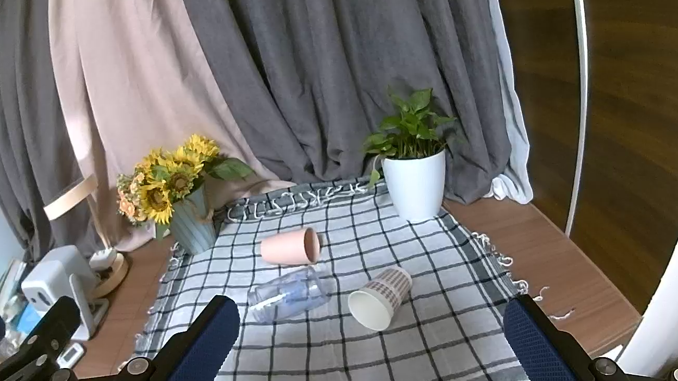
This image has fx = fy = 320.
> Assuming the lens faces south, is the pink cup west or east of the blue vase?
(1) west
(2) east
(1) west
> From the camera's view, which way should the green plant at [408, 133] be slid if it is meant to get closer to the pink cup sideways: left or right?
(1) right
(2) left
(2) left
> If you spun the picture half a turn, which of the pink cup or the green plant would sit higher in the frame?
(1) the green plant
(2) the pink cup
(2) the pink cup
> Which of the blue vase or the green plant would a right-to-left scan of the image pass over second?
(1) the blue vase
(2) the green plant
(1) the blue vase
